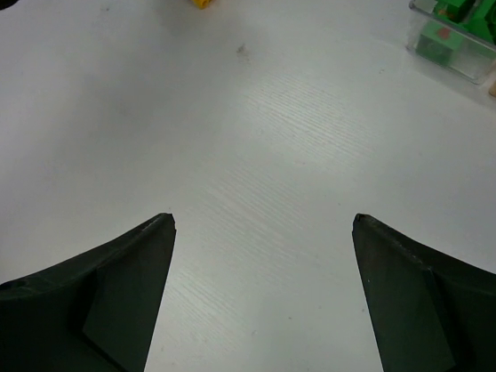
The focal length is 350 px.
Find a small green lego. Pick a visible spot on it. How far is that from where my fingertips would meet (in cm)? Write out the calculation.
Where the fingertips would meet: pixel (261, 221), depth ≈ 14.9 cm
Small green lego: pixel (439, 44), depth ≈ 28.3 cm
Forward = object depth - fingertip depth = 28.3 - 14.9 = 13.4 cm
Right of the fingertips ≈ 14.5 cm
Down from the fingertips ≈ -12.5 cm
Total distance = sqrt(forward^2 + right^2 + down^2) = sqrt(13.4^2 + 14.5^2 + (-12.5)^2) = 23.4 cm
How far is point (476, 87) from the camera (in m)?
0.298
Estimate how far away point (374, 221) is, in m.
0.128
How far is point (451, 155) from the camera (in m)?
0.294
